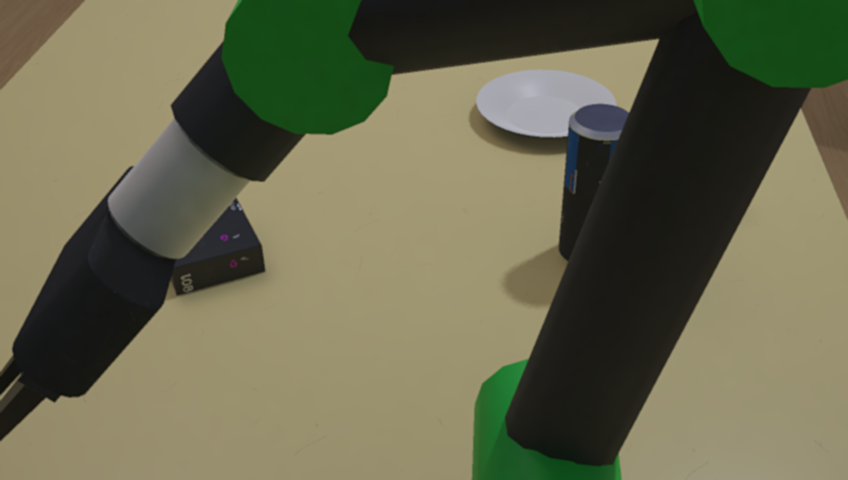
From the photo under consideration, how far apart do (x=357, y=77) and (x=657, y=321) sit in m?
0.15

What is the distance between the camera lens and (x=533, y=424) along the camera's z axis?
0.42 m

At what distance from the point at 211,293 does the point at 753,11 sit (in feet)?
1.99

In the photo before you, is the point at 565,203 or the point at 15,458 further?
the point at 565,203

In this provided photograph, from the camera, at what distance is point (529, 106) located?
1.05 meters

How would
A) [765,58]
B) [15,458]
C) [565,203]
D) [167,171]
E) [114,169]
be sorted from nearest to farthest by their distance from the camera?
[765,58] → [167,171] → [15,458] → [565,203] → [114,169]

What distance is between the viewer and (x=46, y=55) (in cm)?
118.1

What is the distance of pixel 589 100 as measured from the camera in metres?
1.05

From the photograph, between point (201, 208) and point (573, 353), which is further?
point (201, 208)

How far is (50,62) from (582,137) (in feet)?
2.32

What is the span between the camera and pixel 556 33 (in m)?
0.34

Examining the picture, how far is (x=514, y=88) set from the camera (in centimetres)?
107.3

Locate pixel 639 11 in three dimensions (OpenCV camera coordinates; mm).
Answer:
(70, -74, 321)

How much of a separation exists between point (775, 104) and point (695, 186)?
3.8cm

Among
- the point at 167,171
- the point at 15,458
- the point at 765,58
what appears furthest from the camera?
the point at 15,458

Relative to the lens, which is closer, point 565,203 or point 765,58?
point 765,58

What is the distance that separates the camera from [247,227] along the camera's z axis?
33.09 inches

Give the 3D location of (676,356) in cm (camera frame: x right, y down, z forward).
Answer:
(19.1, 8.8, 74.8)

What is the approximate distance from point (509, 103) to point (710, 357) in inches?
16.17

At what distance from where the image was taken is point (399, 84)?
1109 mm

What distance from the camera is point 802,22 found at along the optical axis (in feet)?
0.94

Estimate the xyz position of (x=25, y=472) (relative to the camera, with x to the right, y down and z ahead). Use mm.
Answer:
(-269, 157, 666)

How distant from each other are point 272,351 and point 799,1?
0.55m
